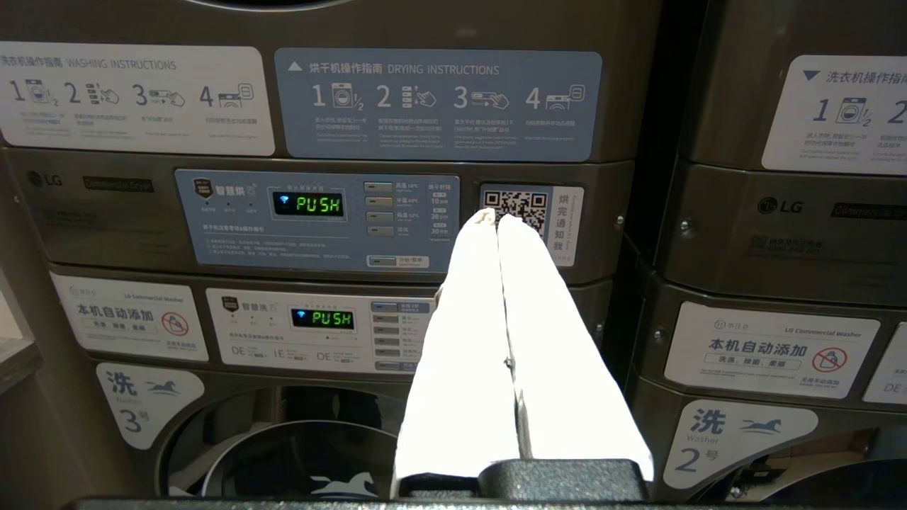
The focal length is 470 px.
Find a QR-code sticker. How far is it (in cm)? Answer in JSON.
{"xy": [524, 204], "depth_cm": 45.6}
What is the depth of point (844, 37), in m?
0.37
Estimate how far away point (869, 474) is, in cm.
57.8
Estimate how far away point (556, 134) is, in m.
0.42
